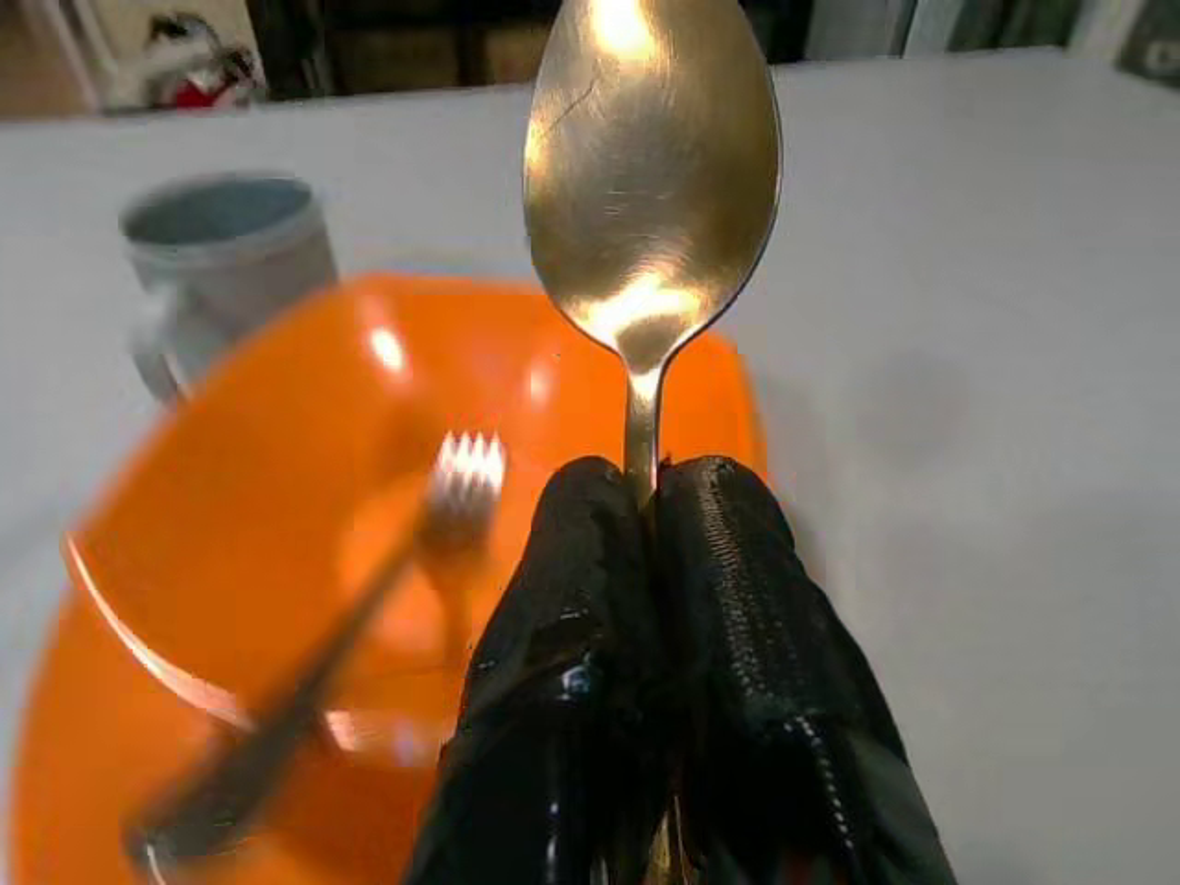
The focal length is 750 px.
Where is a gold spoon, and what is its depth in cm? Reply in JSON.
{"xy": [646, 176], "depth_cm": 11.8}
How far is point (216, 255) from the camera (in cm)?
27.0
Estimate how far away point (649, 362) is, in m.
0.120
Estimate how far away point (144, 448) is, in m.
0.223
